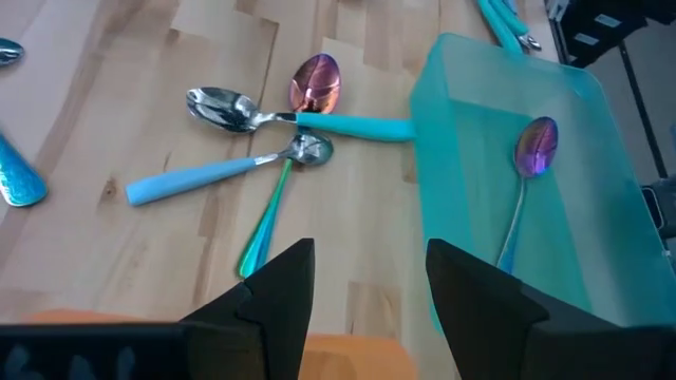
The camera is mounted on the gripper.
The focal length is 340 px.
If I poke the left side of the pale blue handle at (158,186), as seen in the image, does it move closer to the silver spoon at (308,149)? yes
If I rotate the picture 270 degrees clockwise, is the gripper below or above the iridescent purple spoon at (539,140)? below
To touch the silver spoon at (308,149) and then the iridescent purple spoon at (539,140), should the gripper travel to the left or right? right
